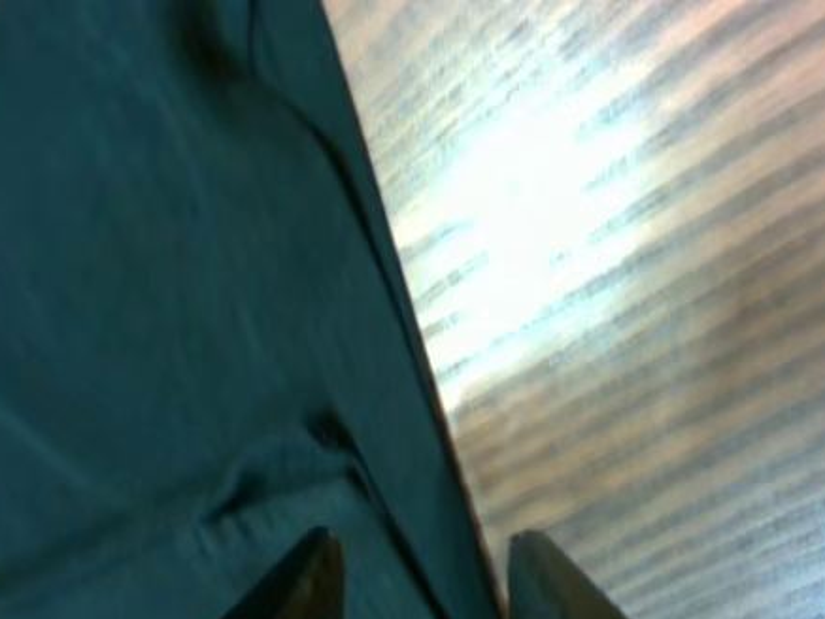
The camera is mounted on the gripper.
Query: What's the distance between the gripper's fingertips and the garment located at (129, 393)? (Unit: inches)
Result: approx. 4.4 in
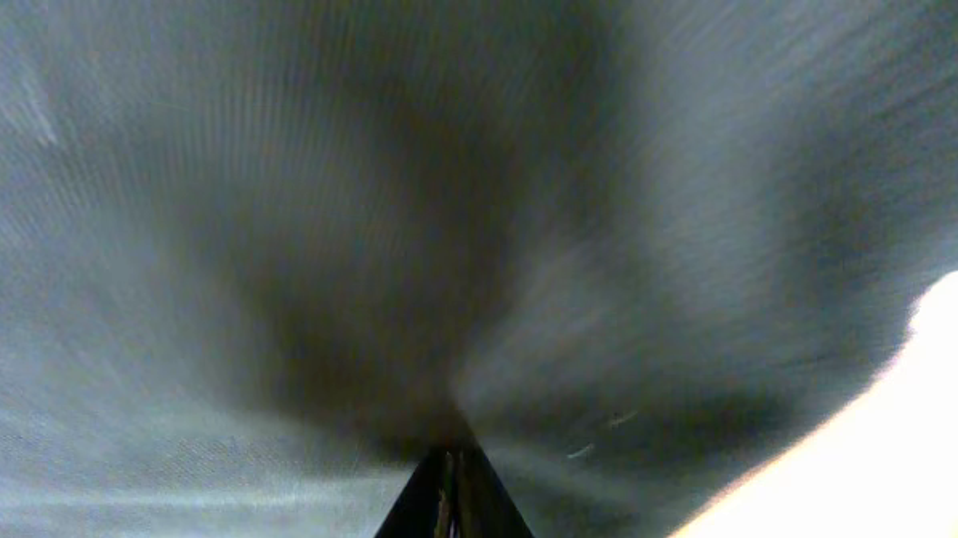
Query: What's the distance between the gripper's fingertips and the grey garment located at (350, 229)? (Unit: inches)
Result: approx. 2.0 in
